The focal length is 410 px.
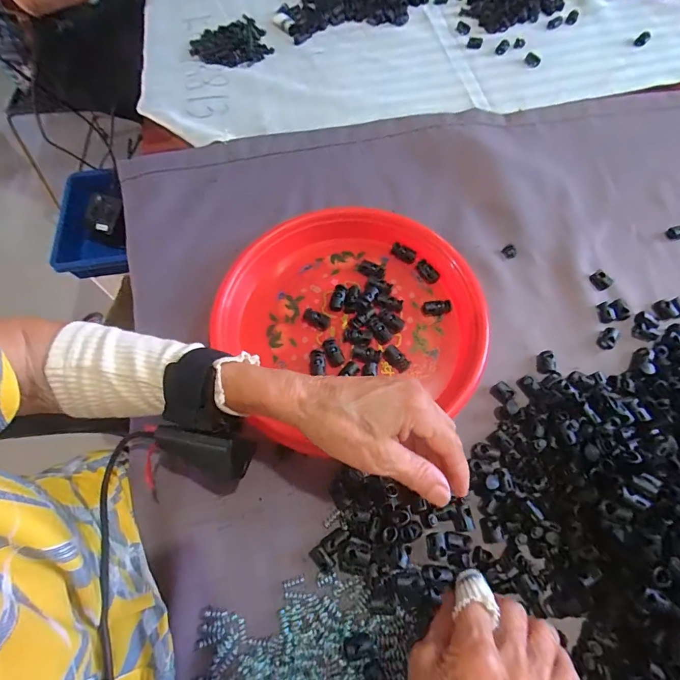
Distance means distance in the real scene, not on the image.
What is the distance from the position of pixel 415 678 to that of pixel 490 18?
0.788 m

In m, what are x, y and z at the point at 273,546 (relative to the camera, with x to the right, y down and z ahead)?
(-0.055, 0.171, 0.337)

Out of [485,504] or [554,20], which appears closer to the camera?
[485,504]

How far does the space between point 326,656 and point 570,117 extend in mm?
637

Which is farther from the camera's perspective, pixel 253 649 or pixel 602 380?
pixel 602 380

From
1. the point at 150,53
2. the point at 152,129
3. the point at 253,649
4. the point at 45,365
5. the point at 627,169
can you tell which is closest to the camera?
the point at 45,365

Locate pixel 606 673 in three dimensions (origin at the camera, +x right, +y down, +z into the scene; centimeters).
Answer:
(18.6, 23.2, 28.3)

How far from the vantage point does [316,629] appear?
30.6 centimetres

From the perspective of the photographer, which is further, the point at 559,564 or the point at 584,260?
the point at 584,260

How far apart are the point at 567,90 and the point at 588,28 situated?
0.149 meters

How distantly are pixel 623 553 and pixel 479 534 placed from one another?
0.325 feet

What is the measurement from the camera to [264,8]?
0.636 metres

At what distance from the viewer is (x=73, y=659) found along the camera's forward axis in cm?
22.5

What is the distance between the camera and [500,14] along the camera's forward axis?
602 millimetres

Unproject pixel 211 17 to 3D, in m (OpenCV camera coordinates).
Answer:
(-0.200, -0.504, 0.636)

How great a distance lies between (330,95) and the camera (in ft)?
1.802

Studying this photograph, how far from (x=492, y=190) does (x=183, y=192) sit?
36.4 cm

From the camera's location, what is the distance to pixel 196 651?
0.304 m

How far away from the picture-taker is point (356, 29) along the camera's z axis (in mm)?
615

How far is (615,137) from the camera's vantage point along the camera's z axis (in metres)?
0.494

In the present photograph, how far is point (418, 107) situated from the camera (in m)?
0.547

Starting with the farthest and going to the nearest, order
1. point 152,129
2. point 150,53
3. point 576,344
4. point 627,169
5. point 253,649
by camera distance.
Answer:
point 150,53
point 152,129
point 627,169
point 576,344
point 253,649

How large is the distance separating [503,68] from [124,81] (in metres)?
0.633
